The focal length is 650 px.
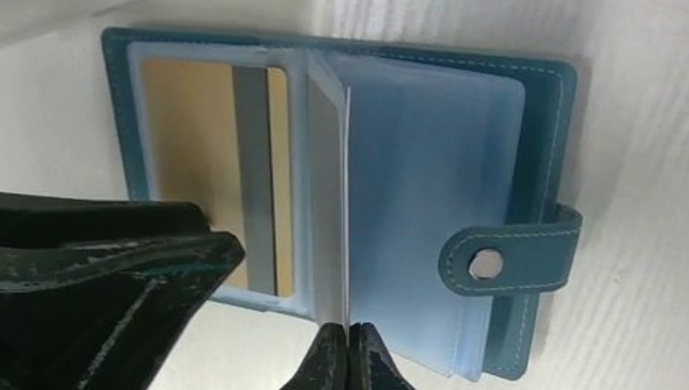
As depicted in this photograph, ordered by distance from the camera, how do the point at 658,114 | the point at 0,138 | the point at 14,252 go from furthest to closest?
the point at 0,138, the point at 658,114, the point at 14,252

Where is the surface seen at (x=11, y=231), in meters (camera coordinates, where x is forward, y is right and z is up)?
(0.190, -0.097, -0.011)

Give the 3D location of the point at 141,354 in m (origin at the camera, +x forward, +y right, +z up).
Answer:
(0.203, -0.065, -0.051)

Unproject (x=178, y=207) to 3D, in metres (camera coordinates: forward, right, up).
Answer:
(0.228, -0.058, -0.005)

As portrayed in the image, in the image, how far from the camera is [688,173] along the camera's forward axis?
0.616 ft

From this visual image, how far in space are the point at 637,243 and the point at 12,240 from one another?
0.619 feet

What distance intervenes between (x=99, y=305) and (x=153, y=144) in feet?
0.231

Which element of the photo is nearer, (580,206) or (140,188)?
(580,206)

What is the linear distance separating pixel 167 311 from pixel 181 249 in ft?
0.071

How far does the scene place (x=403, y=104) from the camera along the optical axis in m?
0.201

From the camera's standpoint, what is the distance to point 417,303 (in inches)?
8.56

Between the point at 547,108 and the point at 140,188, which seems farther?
the point at 140,188

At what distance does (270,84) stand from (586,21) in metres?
0.095

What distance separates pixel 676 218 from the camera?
19.2 cm

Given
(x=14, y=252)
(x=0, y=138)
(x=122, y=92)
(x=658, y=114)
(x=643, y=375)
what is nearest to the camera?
(x=14, y=252)

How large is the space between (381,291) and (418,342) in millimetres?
24

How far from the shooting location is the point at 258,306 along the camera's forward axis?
252mm

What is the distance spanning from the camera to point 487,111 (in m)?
0.194

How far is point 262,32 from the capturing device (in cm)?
22.0

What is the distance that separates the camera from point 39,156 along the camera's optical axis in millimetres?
269

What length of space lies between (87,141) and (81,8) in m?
0.067

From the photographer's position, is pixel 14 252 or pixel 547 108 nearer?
pixel 14 252

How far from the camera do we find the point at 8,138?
10.70 inches
